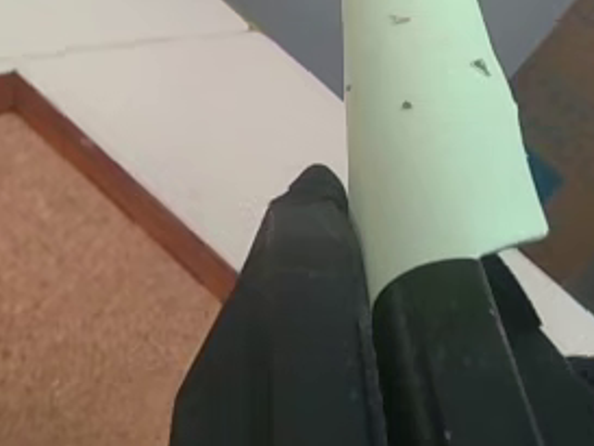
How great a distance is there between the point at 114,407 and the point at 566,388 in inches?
7.34

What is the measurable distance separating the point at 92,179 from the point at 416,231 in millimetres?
244

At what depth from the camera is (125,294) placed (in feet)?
0.89

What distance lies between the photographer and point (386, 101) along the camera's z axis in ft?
0.32

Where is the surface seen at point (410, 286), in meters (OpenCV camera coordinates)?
(0.009, 0.005, 0.072)

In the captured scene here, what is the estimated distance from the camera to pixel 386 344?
0.227 ft

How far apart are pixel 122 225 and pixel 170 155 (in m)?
0.11

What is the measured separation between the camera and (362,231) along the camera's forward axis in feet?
0.27

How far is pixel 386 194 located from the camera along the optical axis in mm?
83

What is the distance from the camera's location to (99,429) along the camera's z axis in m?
0.23

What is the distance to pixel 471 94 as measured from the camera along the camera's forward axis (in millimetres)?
95

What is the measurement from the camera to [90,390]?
0.23m

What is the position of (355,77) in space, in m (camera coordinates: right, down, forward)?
(0.007, -0.018, 0.107)

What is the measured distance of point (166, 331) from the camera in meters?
0.27

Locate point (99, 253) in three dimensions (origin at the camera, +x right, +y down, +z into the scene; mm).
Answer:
(-64, 10, 279)
